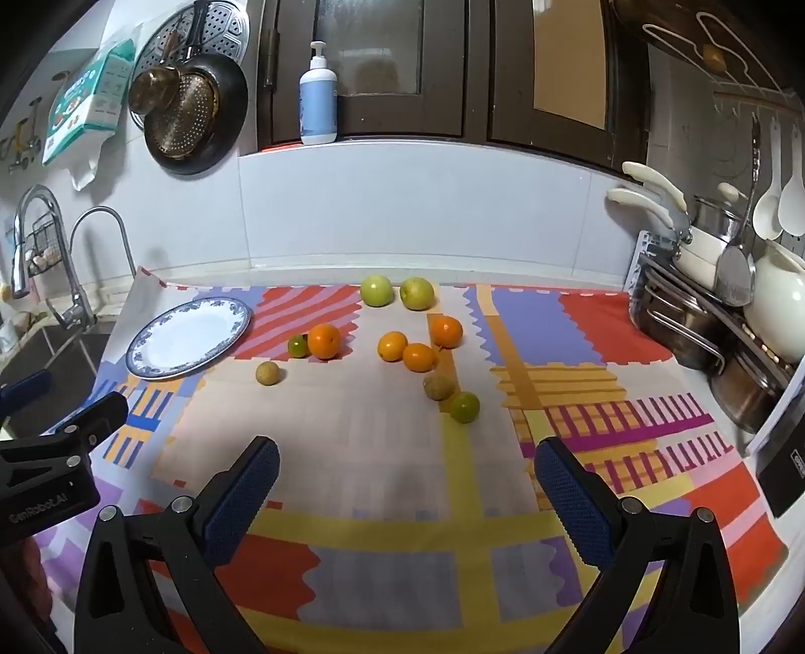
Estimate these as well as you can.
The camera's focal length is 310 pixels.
Q1. After rotating the image 180 degrees, would the green apple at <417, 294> be shown higher than the blue-white bottle at <317, 89>?
Options: yes | no
A1. yes

Q2. Turn the image a quarter turn counterclockwise. Which of the blue-white bottle at <317, 89> or the green apple would then be further left?
Options: the blue-white bottle | the green apple
A2. the blue-white bottle

